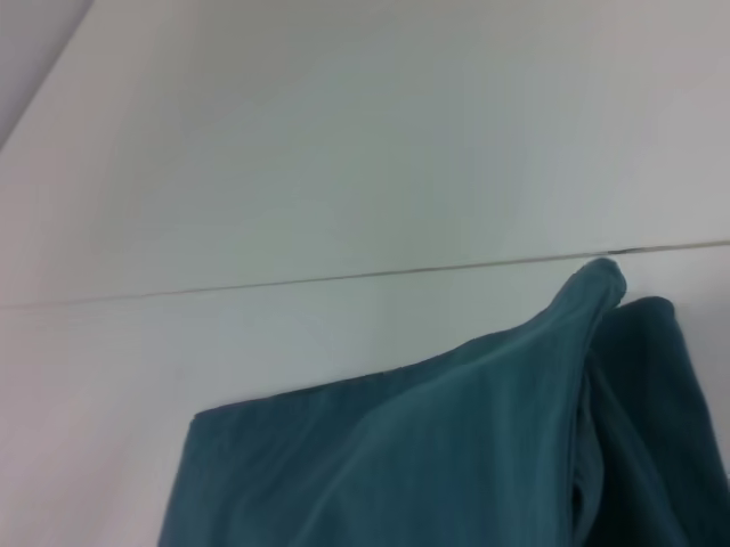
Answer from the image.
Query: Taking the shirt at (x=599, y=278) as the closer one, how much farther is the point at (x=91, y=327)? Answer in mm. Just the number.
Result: 184
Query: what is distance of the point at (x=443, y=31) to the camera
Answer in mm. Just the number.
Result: 504
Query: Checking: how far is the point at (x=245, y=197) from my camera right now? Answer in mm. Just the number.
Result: 505
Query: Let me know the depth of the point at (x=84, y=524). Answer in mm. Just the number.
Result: 398
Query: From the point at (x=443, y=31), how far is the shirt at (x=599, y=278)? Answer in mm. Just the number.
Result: 261
